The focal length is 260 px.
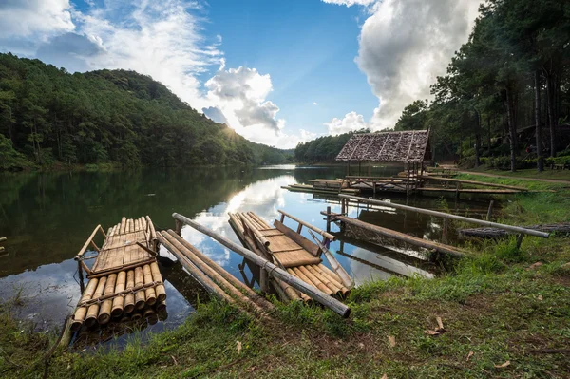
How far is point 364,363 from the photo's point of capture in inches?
106

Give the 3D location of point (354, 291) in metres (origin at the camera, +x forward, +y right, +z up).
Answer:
(4.85, 1.29, -1.88)

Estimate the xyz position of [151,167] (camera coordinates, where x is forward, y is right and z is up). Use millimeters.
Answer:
(65062, -33077, 5415)

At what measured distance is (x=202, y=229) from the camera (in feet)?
21.8

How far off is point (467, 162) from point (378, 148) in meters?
19.3

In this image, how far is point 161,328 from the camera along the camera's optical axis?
4.75m

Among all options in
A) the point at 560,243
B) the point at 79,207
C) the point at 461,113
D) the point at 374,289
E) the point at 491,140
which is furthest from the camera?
the point at 491,140

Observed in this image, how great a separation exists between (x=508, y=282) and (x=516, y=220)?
813cm

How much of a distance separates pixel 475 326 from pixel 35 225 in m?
15.7

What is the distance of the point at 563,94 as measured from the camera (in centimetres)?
3488

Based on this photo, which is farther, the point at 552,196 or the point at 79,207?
the point at 79,207

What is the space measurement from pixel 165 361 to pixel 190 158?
7894 cm

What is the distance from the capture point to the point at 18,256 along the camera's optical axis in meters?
8.16

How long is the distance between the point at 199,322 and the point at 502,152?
3718 centimetres

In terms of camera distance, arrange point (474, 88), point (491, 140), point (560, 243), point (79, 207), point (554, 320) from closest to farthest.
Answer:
point (554, 320) < point (560, 243) < point (79, 207) < point (474, 88) < point (491, 140)

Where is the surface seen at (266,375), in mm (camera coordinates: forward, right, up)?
(2588, -183, -1835)

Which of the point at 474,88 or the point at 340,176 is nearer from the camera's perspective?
the point at 474,88

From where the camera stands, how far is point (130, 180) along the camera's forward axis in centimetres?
3284

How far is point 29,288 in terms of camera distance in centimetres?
623

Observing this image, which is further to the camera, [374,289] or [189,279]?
[189,279]

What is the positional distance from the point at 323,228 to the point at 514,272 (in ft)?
25.0

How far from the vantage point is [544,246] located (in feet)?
20.3

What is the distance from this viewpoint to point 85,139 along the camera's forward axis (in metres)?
51.1
